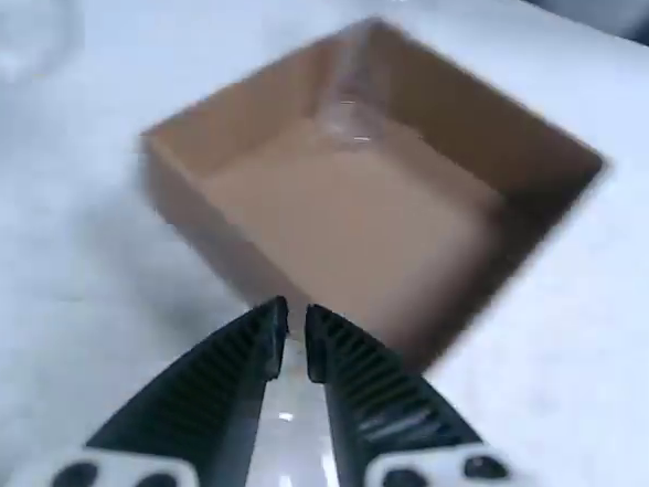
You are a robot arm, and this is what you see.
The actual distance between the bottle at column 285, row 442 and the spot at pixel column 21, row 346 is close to 0.122 meters.
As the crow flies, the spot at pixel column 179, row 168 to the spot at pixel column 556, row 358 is 0.197 meters.
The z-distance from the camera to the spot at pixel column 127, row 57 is 0.330 meters.
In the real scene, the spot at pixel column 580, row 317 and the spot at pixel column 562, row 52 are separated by 0.244 meters, point to point.
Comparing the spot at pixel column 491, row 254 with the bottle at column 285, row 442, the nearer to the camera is the bottle at column 285, row 442.
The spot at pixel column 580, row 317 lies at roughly 0.257 meters from the camera.
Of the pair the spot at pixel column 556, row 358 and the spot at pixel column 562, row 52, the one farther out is the spot at pixel column 562, row 52.
